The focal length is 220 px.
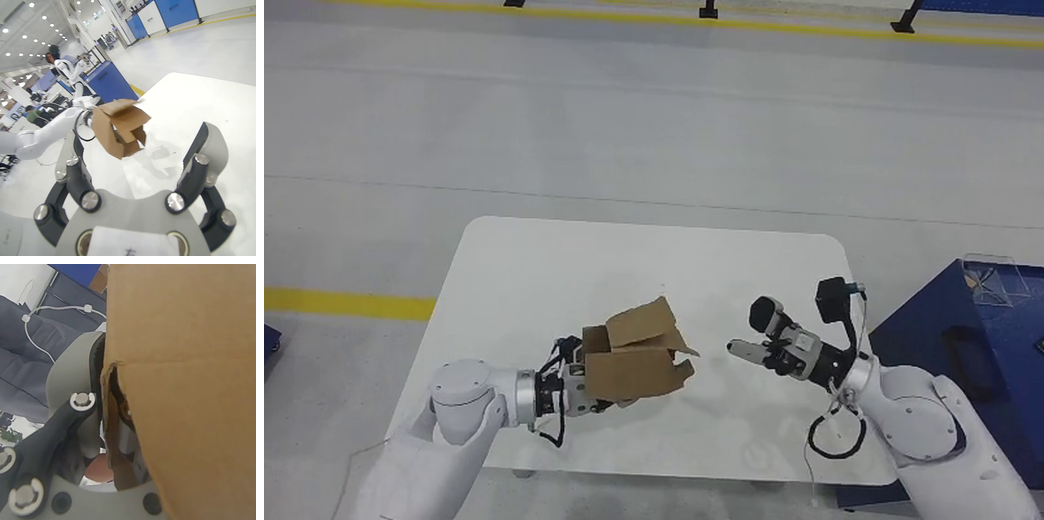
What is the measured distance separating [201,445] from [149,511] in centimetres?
2.5

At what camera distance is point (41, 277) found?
3.365m

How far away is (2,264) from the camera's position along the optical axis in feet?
6.111

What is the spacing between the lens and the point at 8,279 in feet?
7.183

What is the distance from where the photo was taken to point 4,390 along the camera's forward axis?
0.786 metres

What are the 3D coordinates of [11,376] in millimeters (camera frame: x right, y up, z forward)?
(-440, 54, 779)

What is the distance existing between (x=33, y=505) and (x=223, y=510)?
54 millimetres

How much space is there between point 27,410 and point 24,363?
0.188 meters

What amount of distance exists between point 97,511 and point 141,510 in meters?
0.013

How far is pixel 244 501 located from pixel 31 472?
0.212 ft

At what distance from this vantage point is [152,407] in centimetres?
7.6

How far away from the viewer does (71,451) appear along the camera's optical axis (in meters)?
0.085

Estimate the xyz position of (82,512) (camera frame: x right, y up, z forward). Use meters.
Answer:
(-0.013, -0.033, 0.064)

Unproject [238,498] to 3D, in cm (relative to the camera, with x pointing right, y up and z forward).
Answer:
(3.3, -3.2, 7.1)

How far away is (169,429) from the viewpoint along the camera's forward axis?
0.244 feet

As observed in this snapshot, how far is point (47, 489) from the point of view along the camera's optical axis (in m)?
0.067

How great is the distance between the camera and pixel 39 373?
0.832 meters
